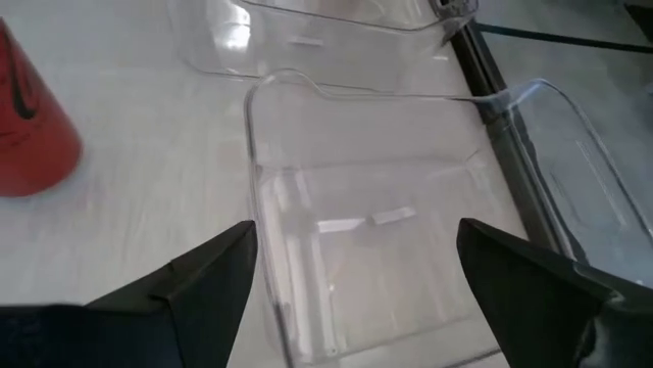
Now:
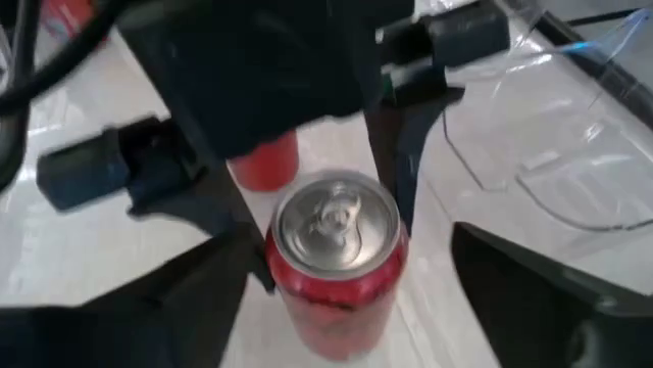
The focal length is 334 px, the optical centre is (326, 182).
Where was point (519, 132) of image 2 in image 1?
[386, 172]
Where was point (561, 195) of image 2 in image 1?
[400, 262]
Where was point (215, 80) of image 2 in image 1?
moved
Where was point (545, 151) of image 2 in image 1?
[404, 203]
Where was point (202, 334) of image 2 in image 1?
on the gripper
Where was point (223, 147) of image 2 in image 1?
moved
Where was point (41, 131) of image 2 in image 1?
out of view
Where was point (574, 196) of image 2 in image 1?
[413, 265]
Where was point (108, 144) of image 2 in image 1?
moved
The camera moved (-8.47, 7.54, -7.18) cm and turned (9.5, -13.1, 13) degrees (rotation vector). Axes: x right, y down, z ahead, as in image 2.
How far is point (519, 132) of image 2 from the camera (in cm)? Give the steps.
In image 1: (386, 172)
Lens distortion: small
Without the rotation = (386, 172) rotated by (-9.5, 13.1, -13) degrees = (472, 205)
Parallax in y = 205 − 132 = 73 px
Pixels from centre = 205 − 182 = 23 px
Depth = (focal length × move down − pixels from centre × move ahead) ÷ parallax = (334 × 7.54 − 23 × (-7.18)) ÷ 73 = (2518.36 − (-165.14)) ÷ 73 = 2683.5 ÷ 73 = 36.8 cm
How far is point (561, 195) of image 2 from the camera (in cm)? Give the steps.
In image 1: (400, 262)
Lens distortion: small
Without the rotation = (400, 262) rotated by (-9.5, 13.1, -13) degrees = (518, 302)
Parallax in y = 302 − 195 = 107 px
Pixels from centre = 302 − 182 = 120 px
Depth = (focal length × move down − pixels from centre × move ahead) ÷ parallax = (334 × 7.54 − 120 × (-7.18)) ÷ 107 = (2518.36 − (-861.6)) ÷ 107 = 3379.96 ÷ 107 = 31.6 cm
